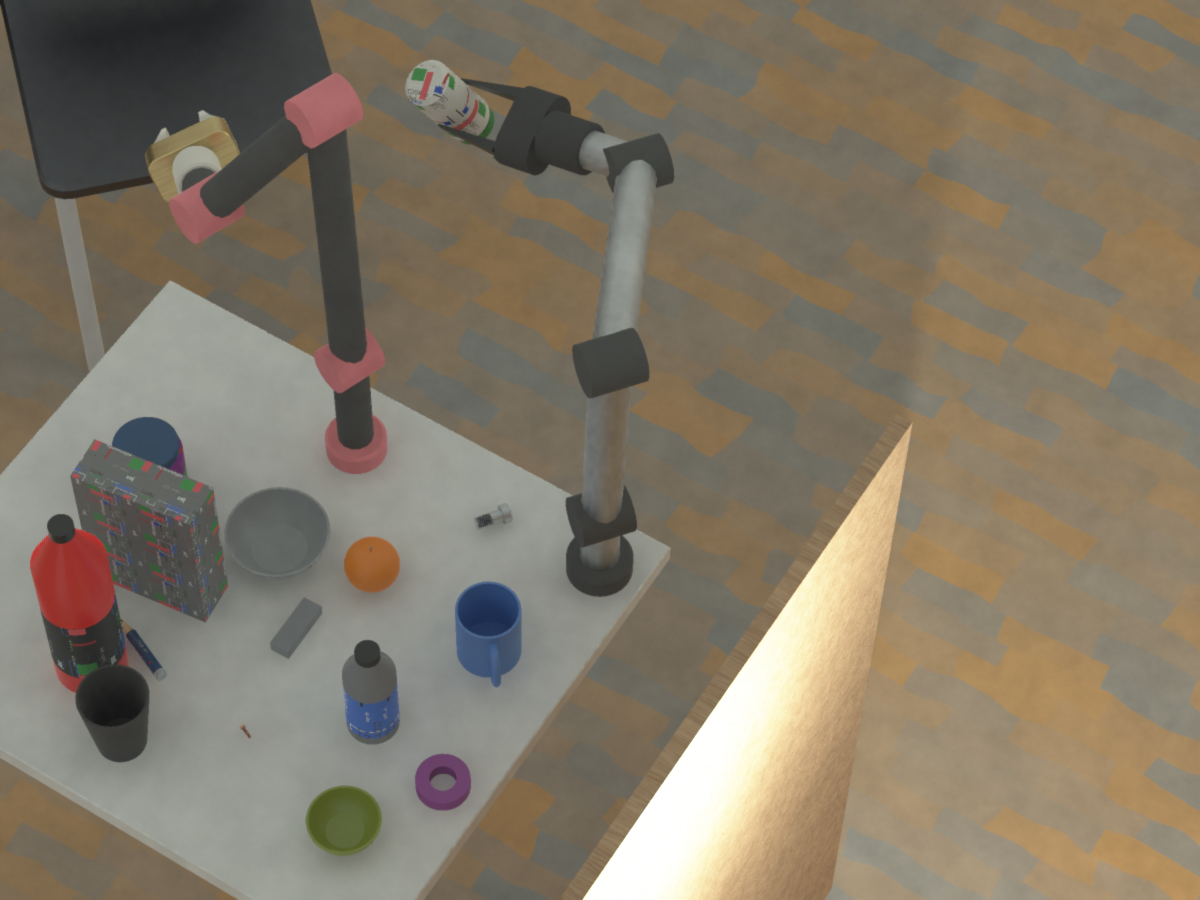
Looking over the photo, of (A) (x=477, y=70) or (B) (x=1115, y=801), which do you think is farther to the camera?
(A) (x=477, y=70)

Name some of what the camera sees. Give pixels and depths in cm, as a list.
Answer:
- bottle (370, 694): 375.4 cm

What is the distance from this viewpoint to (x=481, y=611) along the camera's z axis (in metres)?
3.921

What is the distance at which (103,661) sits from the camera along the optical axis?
383.0 centimetres

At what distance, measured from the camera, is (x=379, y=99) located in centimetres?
525.0

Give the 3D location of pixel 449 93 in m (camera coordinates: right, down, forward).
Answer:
(-0.183, -0.433, 3.961)

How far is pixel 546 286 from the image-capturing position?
505.0 cm

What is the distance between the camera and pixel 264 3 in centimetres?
475.3

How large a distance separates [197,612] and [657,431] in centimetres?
115.4

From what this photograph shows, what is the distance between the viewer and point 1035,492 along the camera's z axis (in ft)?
15.929

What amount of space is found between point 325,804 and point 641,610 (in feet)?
3.383

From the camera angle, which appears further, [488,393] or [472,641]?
[488,393]

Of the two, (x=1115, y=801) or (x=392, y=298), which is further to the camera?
(x=392, y=298)

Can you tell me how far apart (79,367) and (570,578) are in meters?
1.271

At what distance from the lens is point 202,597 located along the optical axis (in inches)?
153.28

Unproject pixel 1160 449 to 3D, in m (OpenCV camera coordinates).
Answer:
(0.843, -0.001, 4.902)

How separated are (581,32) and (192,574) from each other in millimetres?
1759

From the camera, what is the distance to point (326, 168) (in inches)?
141.16
